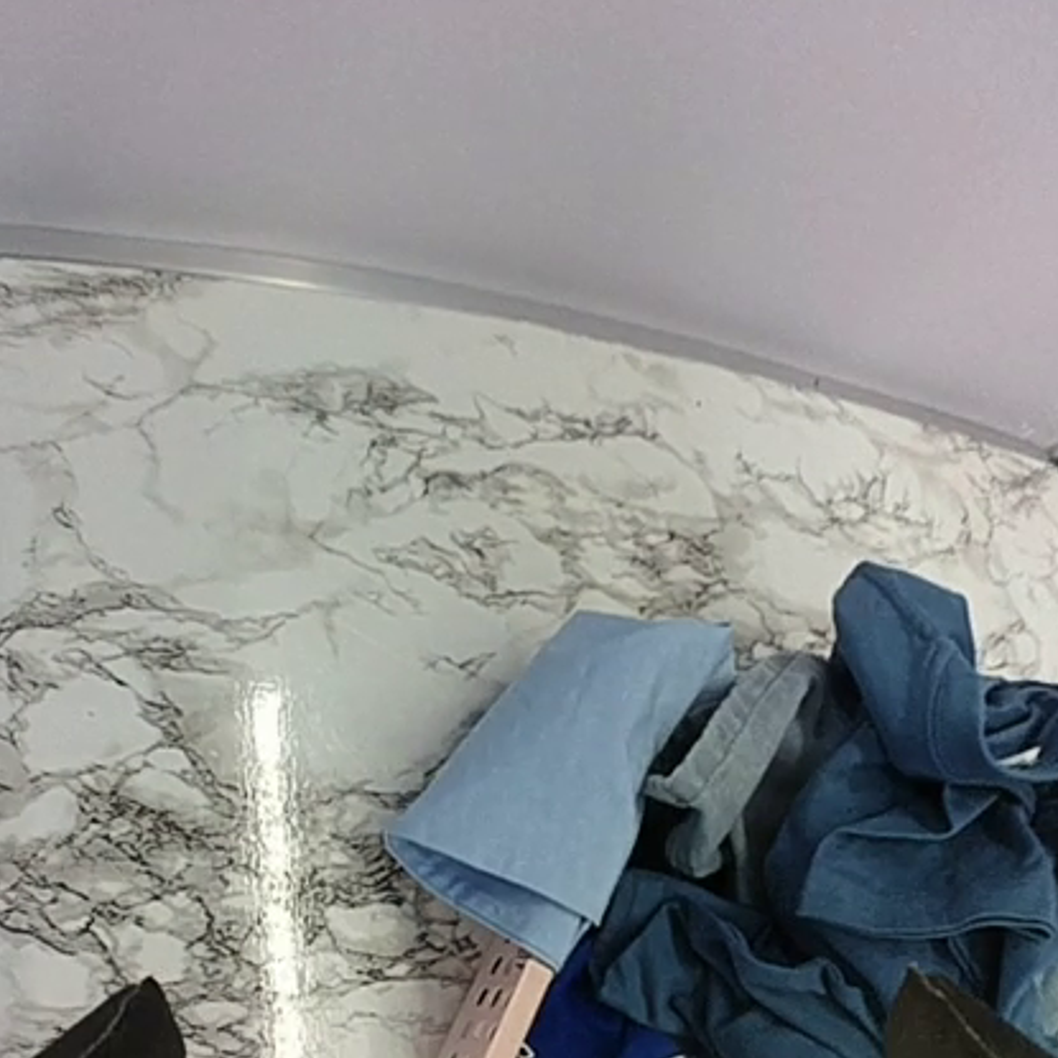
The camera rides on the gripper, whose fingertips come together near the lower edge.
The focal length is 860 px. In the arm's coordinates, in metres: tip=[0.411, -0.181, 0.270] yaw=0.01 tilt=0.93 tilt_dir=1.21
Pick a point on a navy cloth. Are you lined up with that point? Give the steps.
Navy cloth: at (982, 819)
Where the gripper would land, going straight down: (251, 971)
Offset right in the image ≈ 0.243 m
Offset up in the image ≈ 0.049 m
Image right, in the arm's axes = (cos(yaw), sin(yaw)) = (cos(0.01), sin(0.01)) = (1.000, 0.010)
Image up, in the arm's axes = (-sin(yaw), cos(yaw)) = (-0.010, 1.000)
Move = offset right × image right + offset up × image up = 0.243 × (1.000, 0.010) + 0.049 × (-0.010, 1.000) = (0.243, 0.051) m
Goal = tip + move = (0.411, -0.181) + (0.243, 0.051) = (0.654, -0.130) m
Length of the move = √(0.243² + 0.051²) = 0.248 m
Lined up (within 0.02 m)? 0.248 ≥ 0.02, so no
